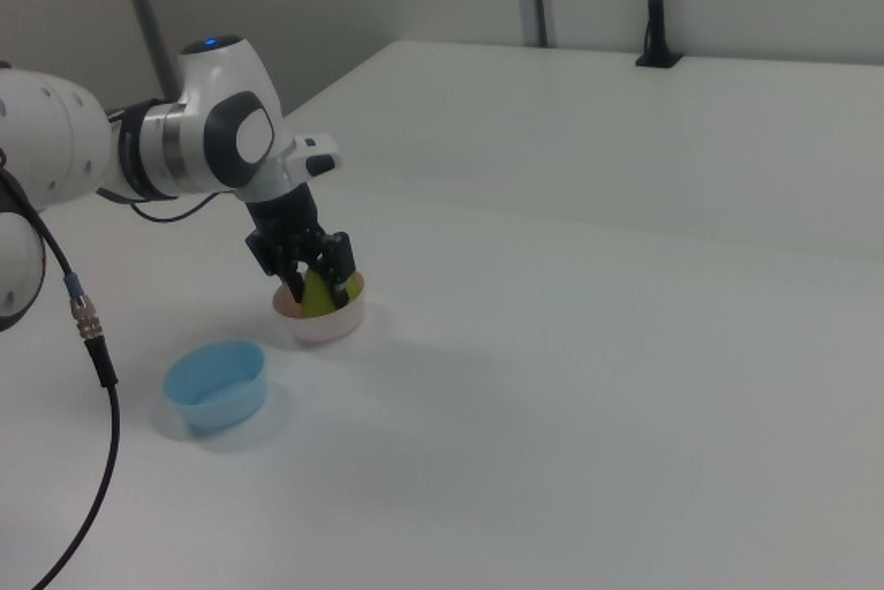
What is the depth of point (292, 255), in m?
1.204
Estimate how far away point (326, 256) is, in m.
1.204
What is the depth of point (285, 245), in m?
1.195
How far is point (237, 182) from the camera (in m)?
1.018
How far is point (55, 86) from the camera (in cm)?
77.1
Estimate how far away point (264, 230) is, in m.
1.154
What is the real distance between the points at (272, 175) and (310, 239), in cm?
10.0
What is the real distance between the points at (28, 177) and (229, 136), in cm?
27.4
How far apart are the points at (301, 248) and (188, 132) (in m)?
0.240
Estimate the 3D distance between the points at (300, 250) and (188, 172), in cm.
21.3
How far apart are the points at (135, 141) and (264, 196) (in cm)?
16.3
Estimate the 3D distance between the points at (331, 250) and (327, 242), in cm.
1.2
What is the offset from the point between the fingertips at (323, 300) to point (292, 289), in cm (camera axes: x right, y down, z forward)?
-3.8, -1.5, -0.6
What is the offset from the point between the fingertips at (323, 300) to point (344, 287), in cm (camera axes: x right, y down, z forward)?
3.2, -1.7, -3.1
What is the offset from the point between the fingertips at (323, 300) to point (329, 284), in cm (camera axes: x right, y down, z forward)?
1.7, -2.2, -4.6
